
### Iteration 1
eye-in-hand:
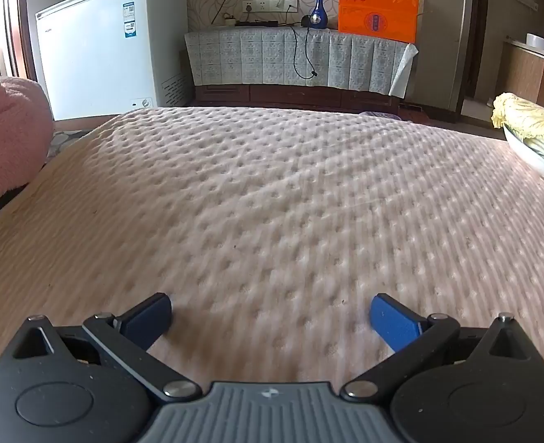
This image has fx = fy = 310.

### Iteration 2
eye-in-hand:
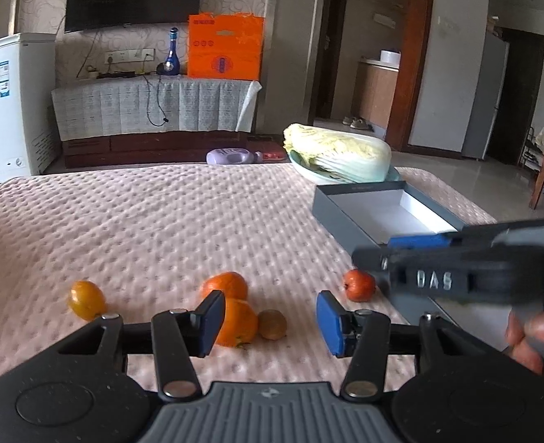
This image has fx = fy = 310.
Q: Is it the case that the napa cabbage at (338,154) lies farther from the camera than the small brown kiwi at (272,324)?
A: yes
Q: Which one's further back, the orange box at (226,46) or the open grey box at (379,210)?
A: orange box
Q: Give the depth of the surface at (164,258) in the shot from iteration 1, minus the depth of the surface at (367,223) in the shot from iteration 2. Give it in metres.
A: -0.225
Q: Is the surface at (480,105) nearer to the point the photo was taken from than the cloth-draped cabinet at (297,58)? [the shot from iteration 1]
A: no
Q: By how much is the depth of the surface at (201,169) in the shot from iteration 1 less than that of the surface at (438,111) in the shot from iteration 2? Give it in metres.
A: 2.224
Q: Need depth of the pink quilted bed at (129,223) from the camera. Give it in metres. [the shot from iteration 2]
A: 0.357
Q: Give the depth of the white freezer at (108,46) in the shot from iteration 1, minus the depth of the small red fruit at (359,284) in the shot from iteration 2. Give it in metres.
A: 0.994
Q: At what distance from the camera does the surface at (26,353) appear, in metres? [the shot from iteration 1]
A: 0.064
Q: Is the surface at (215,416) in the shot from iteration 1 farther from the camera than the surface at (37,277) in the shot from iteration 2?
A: no
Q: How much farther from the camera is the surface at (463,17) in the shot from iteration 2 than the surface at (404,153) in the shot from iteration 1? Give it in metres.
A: 1.680
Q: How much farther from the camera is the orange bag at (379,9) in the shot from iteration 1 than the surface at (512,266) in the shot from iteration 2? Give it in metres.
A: 1.089
